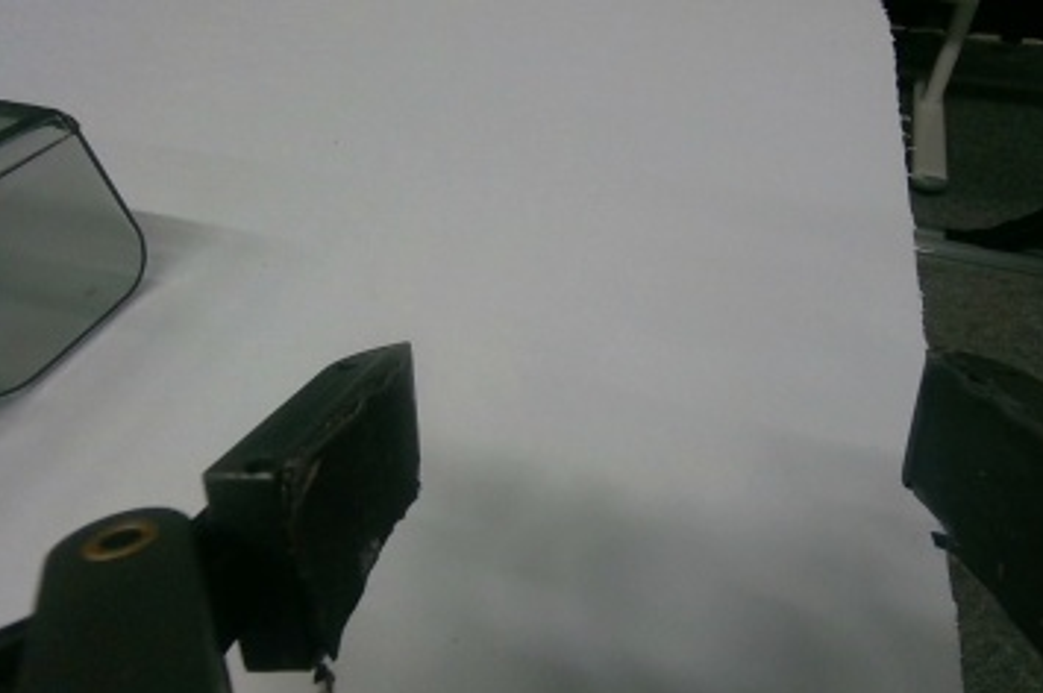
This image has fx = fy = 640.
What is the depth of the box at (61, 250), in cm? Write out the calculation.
True size ≈ 6.1 cm
Endpoints: (61, 113), (61, 356)
Size in the image = 356 - 113 = 243 px
Distance = focal length * true size / size in the image = 640 * 6.1 / 243 = 16.1 cm
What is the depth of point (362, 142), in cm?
24.2
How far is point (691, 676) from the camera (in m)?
0.12
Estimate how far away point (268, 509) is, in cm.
6.3
